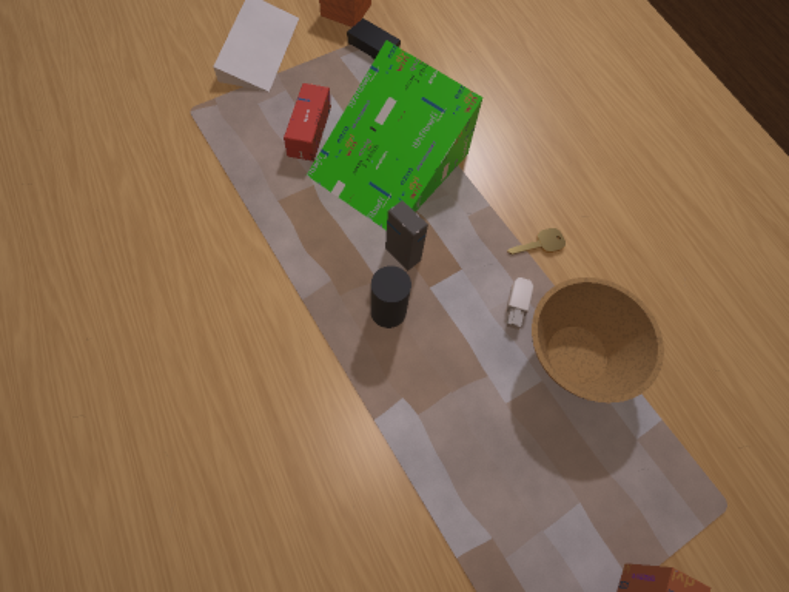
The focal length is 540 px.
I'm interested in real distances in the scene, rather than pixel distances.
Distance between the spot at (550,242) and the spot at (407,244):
14.6 cm
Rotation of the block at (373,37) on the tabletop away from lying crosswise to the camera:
37 deg
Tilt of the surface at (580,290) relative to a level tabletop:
67 deg
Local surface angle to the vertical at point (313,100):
90 deg
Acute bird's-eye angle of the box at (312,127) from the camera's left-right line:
79 deg
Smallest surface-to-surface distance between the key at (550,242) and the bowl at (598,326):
6.5 cm
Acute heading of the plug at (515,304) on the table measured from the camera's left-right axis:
73 deg
